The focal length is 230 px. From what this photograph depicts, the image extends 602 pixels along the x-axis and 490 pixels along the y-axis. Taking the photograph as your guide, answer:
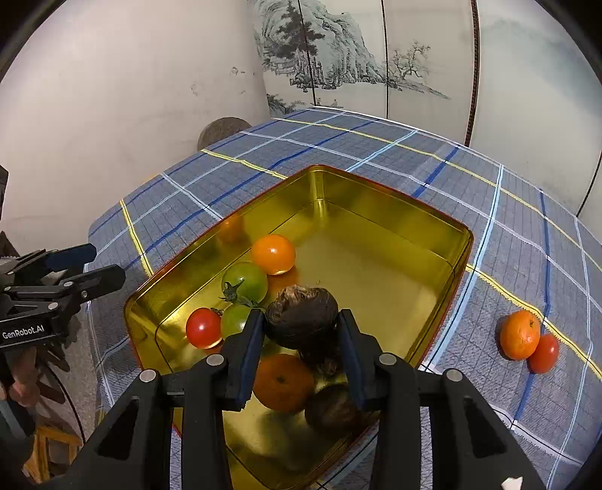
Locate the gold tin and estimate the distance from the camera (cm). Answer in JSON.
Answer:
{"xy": [395, 211], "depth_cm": 20.0}

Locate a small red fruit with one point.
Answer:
(544,353)

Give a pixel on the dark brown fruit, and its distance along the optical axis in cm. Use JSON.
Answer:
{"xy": [303, 315], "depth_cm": 10.4}

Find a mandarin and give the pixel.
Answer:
(519, 334)

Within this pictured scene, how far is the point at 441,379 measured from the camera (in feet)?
0.209

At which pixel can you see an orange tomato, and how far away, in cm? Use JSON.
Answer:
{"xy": [273, 253], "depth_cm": 18.4}

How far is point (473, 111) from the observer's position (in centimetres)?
47.5

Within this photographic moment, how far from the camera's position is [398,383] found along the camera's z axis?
0.205 ft

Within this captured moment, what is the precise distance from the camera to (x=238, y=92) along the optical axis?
1345 mm

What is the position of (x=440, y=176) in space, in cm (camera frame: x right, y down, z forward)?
(21.2, -11.9, 28.6)

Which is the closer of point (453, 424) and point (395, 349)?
point (453, 424)

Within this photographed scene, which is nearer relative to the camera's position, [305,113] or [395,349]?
[395,349]

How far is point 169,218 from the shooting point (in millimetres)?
295

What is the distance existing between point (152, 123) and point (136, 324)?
61.07 inches

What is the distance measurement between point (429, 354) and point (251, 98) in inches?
73.43

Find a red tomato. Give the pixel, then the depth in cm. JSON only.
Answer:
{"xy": [203, 327], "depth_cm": 14.9}

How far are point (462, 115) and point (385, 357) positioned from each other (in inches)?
34.03

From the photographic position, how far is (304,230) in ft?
0.771

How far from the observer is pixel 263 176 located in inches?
12.90

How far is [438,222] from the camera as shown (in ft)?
0.556

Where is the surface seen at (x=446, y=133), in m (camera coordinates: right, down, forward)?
(0.546, -0.450, 0.639)

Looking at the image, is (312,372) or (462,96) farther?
(462,96)

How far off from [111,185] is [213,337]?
1.611m
